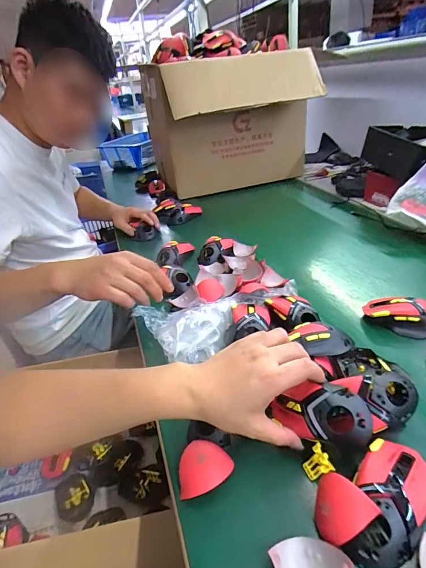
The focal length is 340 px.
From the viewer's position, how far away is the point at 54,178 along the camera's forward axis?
860 mm

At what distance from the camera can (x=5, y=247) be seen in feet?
2.129

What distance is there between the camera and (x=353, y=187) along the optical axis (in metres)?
1.046

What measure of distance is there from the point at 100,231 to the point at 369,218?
1181 mm

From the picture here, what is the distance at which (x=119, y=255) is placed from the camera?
530 mm

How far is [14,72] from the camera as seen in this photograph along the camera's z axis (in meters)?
0.763

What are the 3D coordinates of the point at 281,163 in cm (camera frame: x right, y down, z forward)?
(24.3, -43.0, 122.7)

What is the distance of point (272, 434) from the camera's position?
0.354 m

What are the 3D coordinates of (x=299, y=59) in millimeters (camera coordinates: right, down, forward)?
(258, -670, 1037)

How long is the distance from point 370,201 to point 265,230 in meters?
0.328

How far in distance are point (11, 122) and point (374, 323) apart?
0.882 m

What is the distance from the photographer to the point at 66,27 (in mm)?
695

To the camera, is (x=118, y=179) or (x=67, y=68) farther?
(x=118, y=179)

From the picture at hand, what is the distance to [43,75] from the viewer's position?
76.1 cm

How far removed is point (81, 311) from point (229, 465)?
24.51 inches

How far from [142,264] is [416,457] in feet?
1.369

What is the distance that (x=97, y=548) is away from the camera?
0.438m

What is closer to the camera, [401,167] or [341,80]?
[401,167]

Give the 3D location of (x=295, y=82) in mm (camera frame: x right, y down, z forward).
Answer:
(260, -632, 1087)

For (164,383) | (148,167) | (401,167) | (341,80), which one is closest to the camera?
(164,383)

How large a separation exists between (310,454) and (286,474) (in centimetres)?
3.3

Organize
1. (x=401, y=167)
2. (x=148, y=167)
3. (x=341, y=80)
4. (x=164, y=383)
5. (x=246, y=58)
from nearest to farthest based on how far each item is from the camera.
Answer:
1. (x=164, y=383)
2. (x=401, y=167)
3. (x=246, y=58)
4. (x=341, y=80)
5. (x=148, y=167)

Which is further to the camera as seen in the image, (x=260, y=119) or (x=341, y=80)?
(x=341, y=80)
